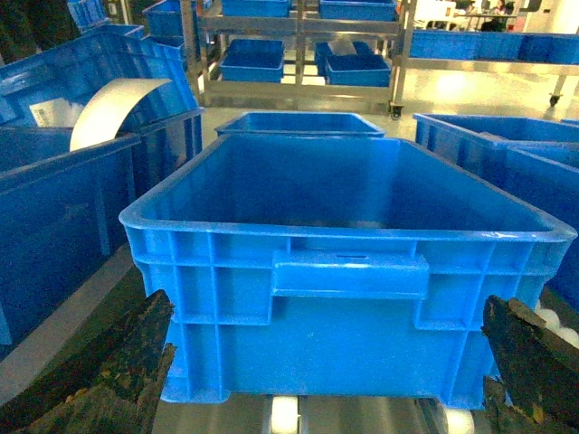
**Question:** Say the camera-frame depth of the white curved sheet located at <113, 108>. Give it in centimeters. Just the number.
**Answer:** 56.6

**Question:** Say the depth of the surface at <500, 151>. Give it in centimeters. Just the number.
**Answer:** 61.6

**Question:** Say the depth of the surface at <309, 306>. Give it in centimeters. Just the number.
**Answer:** 26.5

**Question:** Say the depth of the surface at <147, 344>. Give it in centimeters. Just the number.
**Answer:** 8.5

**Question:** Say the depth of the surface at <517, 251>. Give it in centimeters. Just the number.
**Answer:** 24.6

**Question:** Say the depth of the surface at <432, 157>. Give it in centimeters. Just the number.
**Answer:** 49.4

